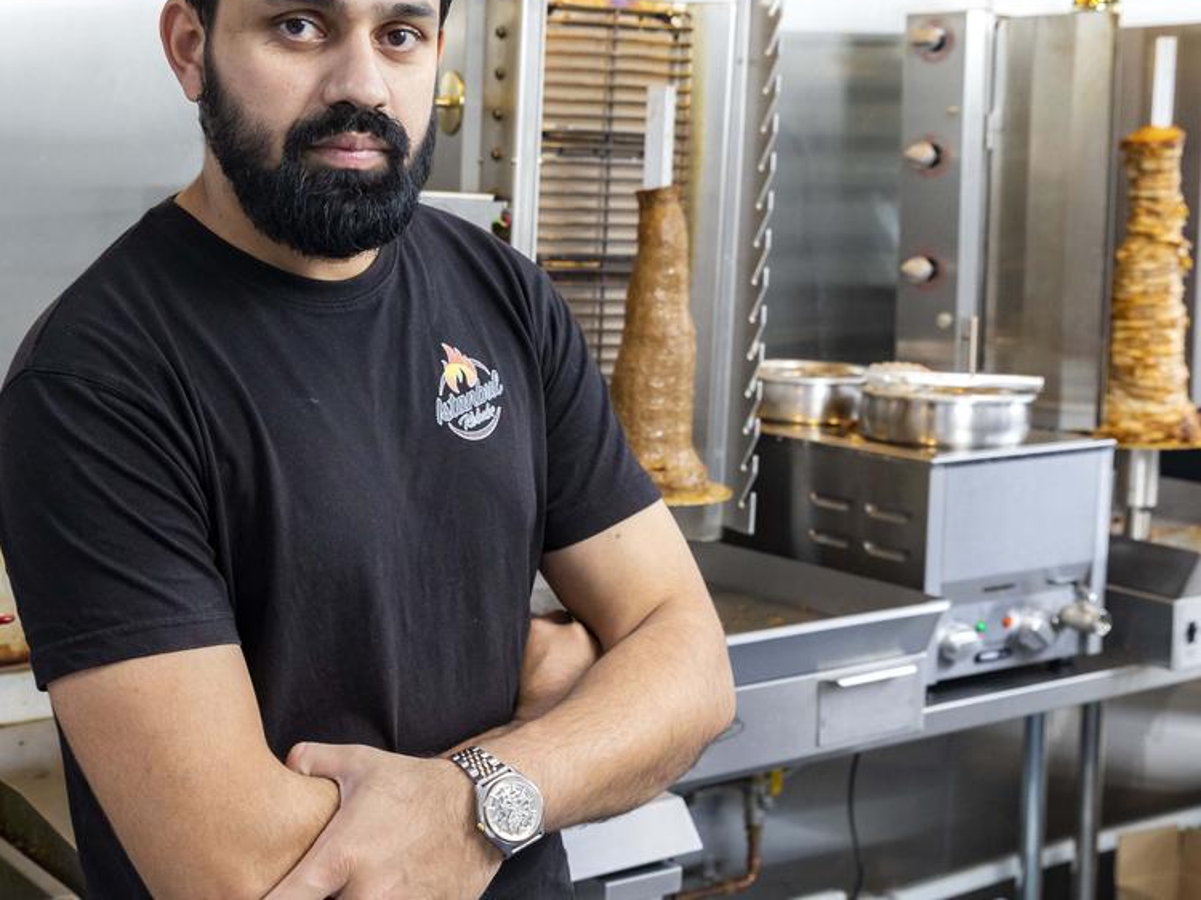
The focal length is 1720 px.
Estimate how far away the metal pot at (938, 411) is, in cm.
278.7
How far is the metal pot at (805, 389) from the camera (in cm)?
302.5
